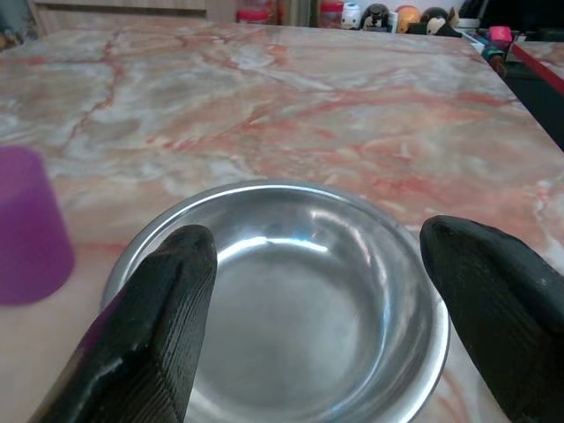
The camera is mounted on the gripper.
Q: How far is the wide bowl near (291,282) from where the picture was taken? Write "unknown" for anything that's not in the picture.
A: 23.8 centimeters
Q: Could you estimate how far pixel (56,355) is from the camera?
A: 20.1 centimeters
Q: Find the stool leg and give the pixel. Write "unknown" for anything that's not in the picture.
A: unknown
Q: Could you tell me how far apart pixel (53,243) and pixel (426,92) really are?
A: 49.8 centimeters
